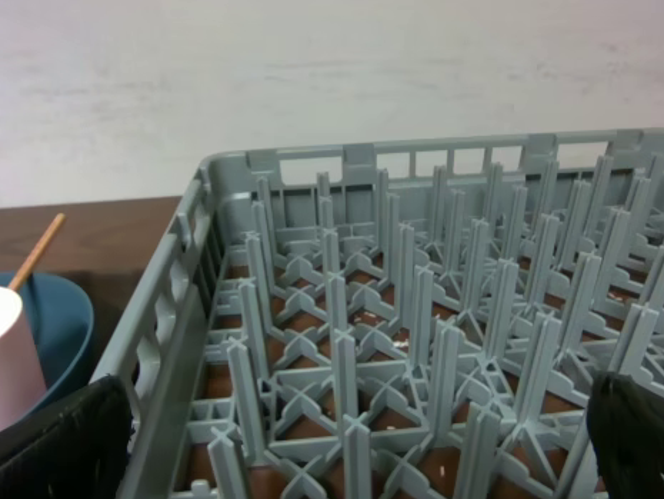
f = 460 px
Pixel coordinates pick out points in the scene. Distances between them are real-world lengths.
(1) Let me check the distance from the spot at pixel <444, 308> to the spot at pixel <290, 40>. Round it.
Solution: about 0.36 meters
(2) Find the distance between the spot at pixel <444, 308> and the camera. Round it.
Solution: about 0.37 meters
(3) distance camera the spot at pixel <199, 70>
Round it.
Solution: about 0.55 meters
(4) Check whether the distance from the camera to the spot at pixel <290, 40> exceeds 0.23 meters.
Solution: yes
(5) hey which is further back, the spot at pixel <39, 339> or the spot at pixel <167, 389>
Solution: the spot at pixel <39, 339>
